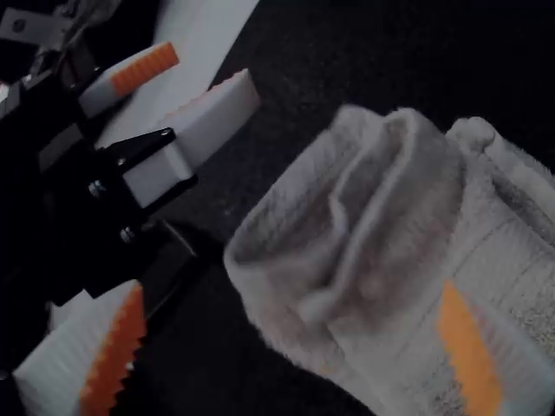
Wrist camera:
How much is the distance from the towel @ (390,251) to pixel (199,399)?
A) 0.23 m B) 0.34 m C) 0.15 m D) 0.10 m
A) 0.23 m

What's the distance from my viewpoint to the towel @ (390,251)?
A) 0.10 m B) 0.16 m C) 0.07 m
B) 0.16 m

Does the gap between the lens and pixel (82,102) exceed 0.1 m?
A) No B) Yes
B) Yes

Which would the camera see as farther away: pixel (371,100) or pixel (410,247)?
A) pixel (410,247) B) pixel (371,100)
B) pixel (371,100)

